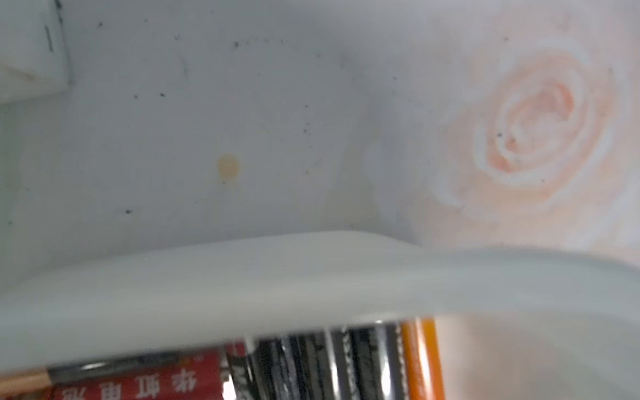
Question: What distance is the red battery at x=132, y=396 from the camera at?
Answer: 3.5 inches.

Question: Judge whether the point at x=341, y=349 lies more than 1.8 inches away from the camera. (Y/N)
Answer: Y.

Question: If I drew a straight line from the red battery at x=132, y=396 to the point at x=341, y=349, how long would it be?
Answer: 2.2 inches.

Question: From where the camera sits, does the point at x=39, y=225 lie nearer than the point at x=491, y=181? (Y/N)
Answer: Y.

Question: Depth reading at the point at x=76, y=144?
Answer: 3.2 inches.

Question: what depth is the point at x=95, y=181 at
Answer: 3.3 inches.

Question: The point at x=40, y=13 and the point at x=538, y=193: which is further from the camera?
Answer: The point at x=538, y=193.

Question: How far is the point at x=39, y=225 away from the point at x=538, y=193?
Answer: 5.4 inches.

